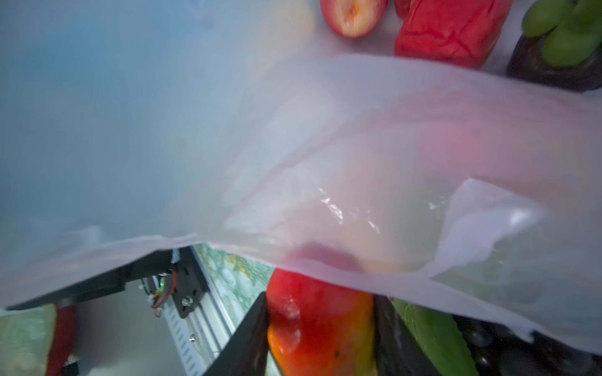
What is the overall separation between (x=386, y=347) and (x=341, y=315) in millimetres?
17

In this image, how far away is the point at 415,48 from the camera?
152 mm

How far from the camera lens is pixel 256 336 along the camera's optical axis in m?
0.070

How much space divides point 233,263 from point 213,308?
0.076m

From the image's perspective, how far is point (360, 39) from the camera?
0.213 metres

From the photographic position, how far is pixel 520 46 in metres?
0.137

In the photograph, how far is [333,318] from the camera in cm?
7.8

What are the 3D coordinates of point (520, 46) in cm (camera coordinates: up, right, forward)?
(8.3, 13.1, 13.6)

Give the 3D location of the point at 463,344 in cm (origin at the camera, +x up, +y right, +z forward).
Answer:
(-8.0, 7.7, 11.1)

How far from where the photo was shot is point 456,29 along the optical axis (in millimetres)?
134

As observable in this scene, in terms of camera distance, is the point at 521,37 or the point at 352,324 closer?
the point at 352,324

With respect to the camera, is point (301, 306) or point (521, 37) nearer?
point (301, 306)

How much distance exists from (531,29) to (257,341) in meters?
0.206

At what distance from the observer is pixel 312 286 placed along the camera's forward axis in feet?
0.268

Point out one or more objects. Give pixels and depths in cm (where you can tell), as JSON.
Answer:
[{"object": "red fruit", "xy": [449, 29], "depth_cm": 13.5}, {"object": "peach-like fruit", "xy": [353, 16], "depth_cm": 17.9}, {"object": "green leaf", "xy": [433, 335]}, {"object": "red-yellow mango", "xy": [322, 322], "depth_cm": 7.7}]

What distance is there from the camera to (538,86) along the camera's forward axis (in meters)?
0.134

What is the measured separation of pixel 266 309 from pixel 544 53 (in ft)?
0.639

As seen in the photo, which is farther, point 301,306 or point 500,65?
point 500,65
